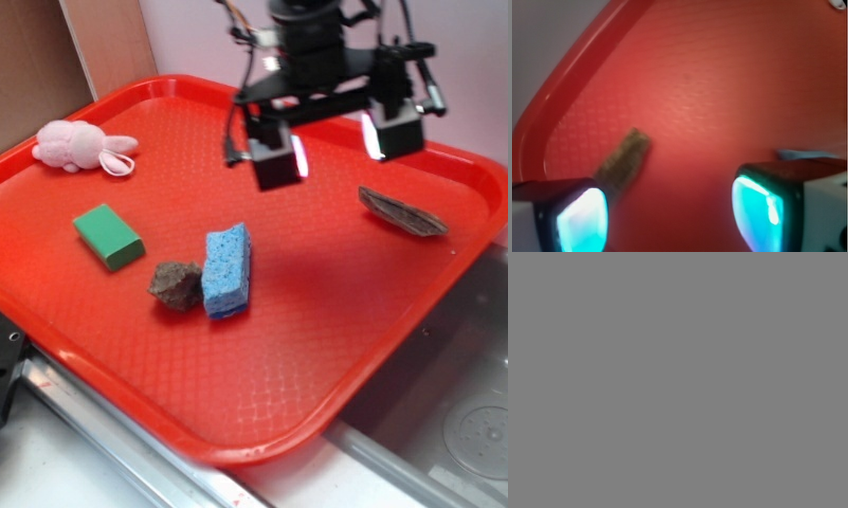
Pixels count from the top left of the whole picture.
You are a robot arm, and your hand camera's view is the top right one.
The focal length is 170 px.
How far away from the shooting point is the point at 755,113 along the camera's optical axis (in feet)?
0.402

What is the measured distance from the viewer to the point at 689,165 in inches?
4.83

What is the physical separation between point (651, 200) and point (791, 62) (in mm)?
145

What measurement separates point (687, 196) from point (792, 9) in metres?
0.169

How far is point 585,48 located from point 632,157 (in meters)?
0.094

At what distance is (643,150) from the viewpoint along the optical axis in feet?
0.409

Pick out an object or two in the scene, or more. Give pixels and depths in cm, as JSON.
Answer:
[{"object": "brown strip", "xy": [623, 163], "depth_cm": 12.4}]

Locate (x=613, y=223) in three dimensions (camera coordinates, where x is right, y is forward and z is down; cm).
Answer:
(-4.2, 12.3, 6.9)

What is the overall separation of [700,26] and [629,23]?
56mm

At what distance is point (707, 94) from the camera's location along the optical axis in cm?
12.6

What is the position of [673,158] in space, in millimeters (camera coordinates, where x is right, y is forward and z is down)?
(2, 124, 21)

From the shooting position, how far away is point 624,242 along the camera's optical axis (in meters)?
0.121

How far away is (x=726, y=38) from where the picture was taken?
129 mm

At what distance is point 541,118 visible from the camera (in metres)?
0.130

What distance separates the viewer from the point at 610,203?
12.3 centimetres
